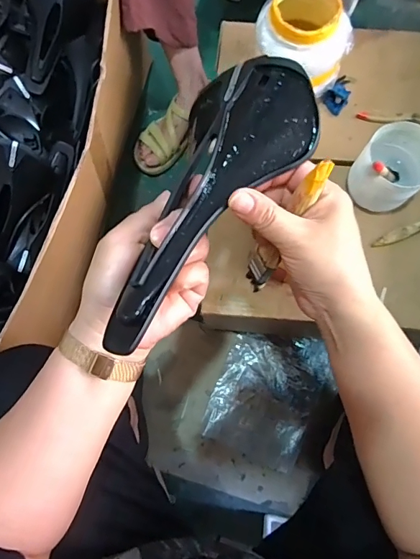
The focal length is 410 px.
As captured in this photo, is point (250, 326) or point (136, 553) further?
point (250, 326)

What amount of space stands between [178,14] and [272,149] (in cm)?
55.9

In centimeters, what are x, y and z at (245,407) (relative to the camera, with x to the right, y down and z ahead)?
(6.8, 24.5, 79.1)

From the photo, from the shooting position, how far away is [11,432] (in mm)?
297

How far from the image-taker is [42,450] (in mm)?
287

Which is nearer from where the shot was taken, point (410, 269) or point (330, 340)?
point (330, 340)

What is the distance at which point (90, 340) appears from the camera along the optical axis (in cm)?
28.6

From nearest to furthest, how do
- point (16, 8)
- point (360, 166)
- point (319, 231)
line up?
1. point (319, 231)
2. point (360, 166)
3. point (16, 8)

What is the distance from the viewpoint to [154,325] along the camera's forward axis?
0.292 metres

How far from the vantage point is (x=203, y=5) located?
1023 mm

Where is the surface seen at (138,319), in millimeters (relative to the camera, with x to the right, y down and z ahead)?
(-44, 25, 257)

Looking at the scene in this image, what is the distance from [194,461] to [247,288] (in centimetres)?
37.3

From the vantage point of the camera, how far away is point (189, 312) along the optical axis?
12.26 inches

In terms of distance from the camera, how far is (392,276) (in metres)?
0.598

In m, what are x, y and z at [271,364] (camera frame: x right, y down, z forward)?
(0.120, 0.167, 0.807)

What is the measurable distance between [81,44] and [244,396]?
2.442 ft

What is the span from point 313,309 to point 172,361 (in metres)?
0.555

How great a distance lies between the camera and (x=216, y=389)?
31.43 inches

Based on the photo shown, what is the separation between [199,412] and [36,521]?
512mm

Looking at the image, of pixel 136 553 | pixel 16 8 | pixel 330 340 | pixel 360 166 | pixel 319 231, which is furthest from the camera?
pixel 16 8

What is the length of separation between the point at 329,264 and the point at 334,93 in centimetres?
46.8

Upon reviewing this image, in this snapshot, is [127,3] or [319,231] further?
[127,3]

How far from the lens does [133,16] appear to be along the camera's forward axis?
2.160 feet
